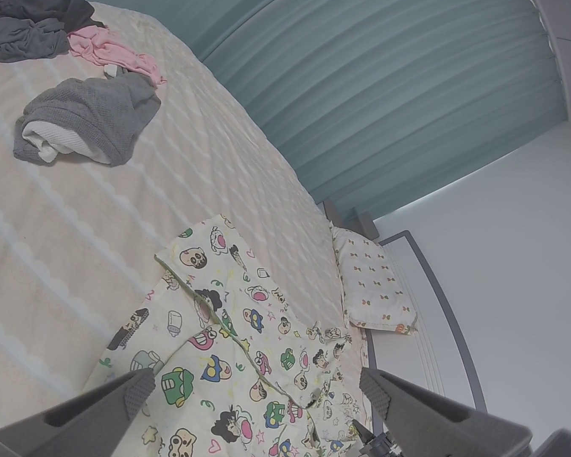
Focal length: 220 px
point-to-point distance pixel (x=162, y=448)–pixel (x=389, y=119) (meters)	1.76
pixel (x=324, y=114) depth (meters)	1.37
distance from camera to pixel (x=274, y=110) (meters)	1.36
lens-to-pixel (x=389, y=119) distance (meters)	1.36
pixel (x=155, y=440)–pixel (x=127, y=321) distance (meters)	0.14
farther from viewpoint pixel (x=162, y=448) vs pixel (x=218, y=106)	pixel (x=218, y=106)
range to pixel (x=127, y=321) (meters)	0.20
